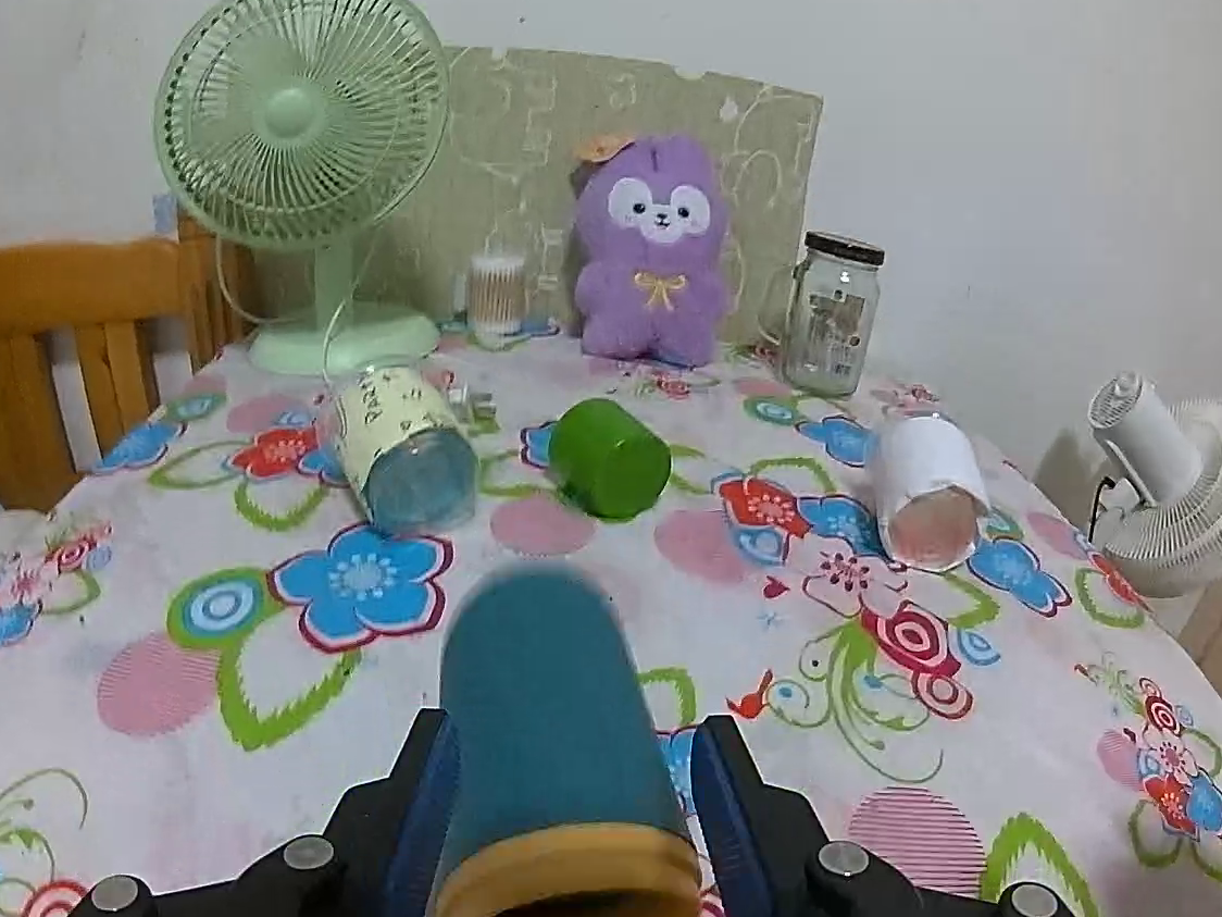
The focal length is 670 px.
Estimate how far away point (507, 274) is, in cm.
58.5
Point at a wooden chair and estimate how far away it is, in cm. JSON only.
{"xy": [23, 329], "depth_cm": 55.6}
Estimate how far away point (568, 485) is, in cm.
37.5
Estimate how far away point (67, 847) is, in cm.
15.9
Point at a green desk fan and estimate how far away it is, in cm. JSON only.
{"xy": [300, 144], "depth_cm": 36.0}
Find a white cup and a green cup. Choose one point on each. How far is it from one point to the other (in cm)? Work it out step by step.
White cup: pixel (931, 503), depth ≈ 31.7 cm
Green cup: pixel (610, 459), depth ≈ 32.9 cm
Gap in the image plane ≈ 17.2 cm
Depth gap = 32.9 - 31.7 = 1.2 cm
Total distance = sqrt(gap in the image plane^2 + depth gap^2) = sqrt(17.2^2 + 1.2^2) = 17.2 cm
